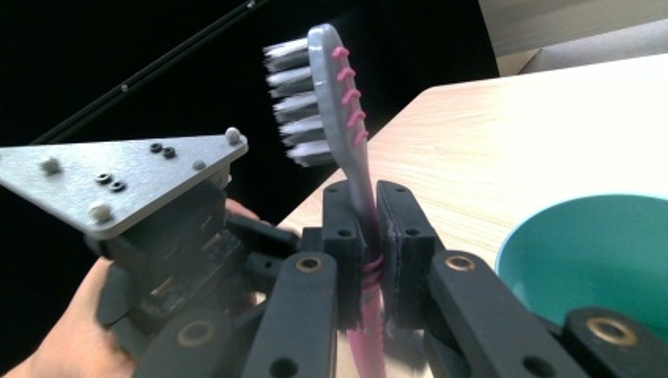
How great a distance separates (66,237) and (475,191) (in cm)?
114.3

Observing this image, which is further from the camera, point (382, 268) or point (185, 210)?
point (185, 210)

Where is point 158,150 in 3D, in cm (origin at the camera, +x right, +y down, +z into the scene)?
(-7.2, -1.6, 14.1)

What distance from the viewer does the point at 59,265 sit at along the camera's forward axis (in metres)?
1.004

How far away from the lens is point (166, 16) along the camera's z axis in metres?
1.086

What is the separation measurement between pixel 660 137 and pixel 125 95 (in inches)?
48.03

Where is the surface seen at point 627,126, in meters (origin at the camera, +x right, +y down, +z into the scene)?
(0.282, -0.059, 0.326)

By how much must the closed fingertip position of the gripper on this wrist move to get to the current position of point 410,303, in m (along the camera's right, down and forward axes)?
(0.010, 0.021, -0.031)

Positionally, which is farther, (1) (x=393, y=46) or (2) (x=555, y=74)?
(1) (x=393, y=46)

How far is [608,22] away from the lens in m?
1.233

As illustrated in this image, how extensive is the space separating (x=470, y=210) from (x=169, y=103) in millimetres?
1056

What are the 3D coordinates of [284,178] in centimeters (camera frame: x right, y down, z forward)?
(-19.0, -3.8, 132.9)

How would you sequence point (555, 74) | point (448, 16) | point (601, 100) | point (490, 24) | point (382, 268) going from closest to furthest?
point (382, 268) → point (601, 100) → point (555, 74) → point (448, 16) → point (490, 24)

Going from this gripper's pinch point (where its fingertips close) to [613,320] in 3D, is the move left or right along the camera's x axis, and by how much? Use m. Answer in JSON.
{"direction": "right", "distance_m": 0.035}

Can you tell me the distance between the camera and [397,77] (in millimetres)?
1427

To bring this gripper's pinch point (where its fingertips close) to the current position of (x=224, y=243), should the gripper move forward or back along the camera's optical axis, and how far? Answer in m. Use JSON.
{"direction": "forward", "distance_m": 0.051}

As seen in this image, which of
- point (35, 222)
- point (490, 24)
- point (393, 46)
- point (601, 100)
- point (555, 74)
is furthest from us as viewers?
point (490, 24)

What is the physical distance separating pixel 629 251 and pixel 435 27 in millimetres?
1255

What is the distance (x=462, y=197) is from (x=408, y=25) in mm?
1097

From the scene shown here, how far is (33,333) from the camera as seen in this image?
3.266 ft

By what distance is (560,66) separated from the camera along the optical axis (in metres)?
1.675

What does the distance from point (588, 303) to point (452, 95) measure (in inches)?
18.48

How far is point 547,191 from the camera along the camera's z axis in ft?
1.052

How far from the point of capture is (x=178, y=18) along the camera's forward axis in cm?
110.4

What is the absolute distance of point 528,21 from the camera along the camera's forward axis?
1.415 metres

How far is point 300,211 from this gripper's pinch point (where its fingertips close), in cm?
47.6
